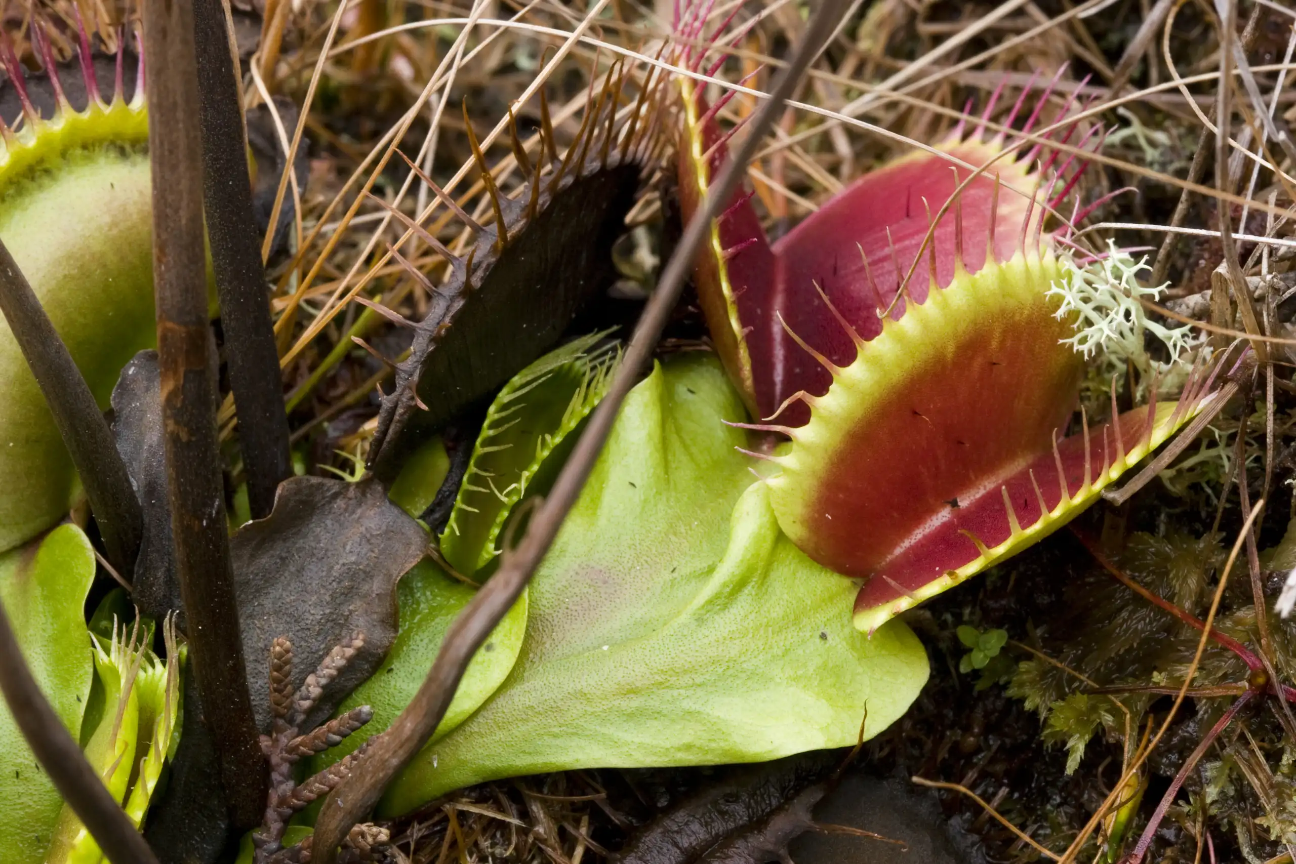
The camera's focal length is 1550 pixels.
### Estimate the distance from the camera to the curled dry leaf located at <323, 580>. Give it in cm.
8.8 centimeters

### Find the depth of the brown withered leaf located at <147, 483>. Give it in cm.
8.7 centimeters

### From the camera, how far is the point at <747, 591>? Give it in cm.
8.9 centimeters

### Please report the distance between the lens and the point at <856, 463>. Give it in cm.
8.5 centimeters

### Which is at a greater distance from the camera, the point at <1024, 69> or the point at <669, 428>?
the point at <1024, 69>

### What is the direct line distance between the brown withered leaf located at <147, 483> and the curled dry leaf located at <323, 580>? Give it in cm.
1.1 centimeters

